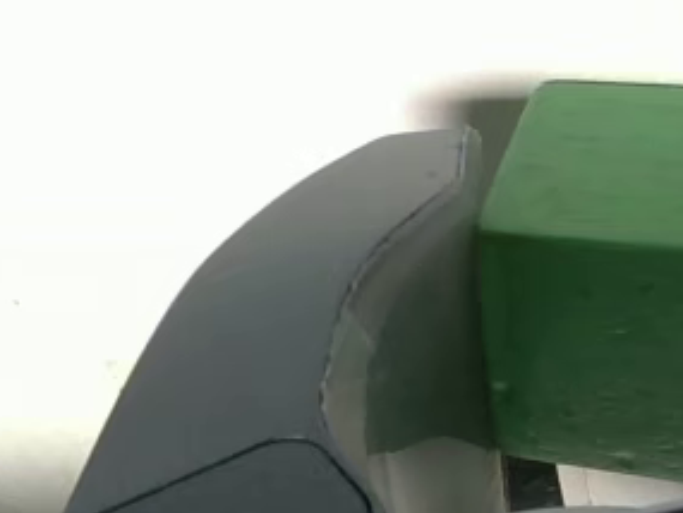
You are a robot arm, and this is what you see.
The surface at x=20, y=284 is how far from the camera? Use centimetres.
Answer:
22.0 centimetres.
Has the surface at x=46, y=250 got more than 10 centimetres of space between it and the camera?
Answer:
Yes.
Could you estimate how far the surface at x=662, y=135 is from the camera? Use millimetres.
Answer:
117 millimetres.
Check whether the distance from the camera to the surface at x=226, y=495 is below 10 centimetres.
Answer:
Yes.
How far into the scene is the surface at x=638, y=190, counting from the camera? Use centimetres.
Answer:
10.7 centimetres.
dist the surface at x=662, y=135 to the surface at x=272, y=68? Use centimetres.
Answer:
6.8 centimetres.
